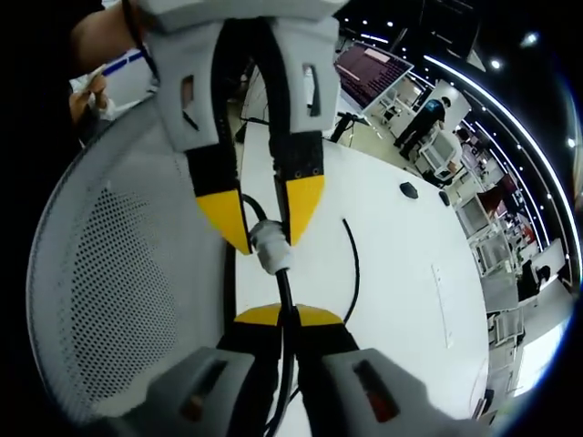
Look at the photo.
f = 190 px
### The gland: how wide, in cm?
1.8 centimetres

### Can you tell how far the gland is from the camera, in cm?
10.3 centimetres

